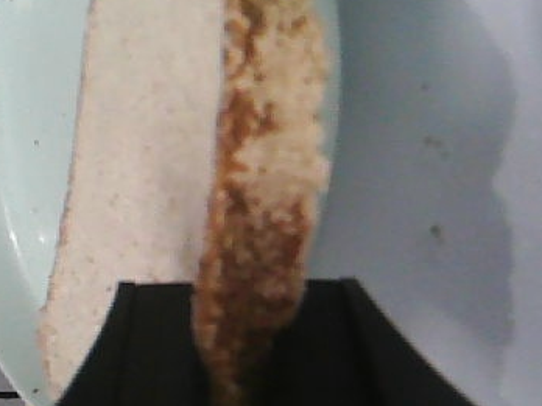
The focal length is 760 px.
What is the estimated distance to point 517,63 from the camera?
12.8 centimetres

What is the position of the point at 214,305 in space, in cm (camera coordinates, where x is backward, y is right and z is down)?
(-10.4, -0.8, 1.4)

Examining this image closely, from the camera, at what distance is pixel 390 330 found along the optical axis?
4.13 inches

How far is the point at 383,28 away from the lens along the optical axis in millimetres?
145

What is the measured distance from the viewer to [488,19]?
0.130 m

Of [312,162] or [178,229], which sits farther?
[178,229]

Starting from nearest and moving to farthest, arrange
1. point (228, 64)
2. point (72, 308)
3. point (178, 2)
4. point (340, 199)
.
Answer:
1. point (228, 64)
2. point (178, 2)
3. point (340, 199)
4. point (72, 308)

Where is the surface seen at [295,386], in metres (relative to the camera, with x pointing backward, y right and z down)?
(-0.098, 0.003, 0.023)

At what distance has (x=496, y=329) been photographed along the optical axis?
137 mm

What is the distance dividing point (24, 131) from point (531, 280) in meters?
0.178

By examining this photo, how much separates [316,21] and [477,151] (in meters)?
0.044

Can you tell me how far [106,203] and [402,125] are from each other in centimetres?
6.7

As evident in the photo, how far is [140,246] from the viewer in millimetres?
153

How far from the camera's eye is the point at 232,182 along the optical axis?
101 mm

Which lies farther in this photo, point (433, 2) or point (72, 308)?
point (72, 308)

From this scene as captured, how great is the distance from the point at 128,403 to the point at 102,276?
0.253 ft

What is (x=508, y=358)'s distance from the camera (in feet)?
0.447

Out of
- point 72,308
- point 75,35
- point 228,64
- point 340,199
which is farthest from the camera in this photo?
point 75,35

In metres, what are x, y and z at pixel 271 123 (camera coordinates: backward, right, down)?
(-0.102, 0.000, -0.011)

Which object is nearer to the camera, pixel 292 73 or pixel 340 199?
pixel 292 73

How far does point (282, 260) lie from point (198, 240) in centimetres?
3.2

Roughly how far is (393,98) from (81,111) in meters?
0.077

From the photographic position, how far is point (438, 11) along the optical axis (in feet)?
0.447
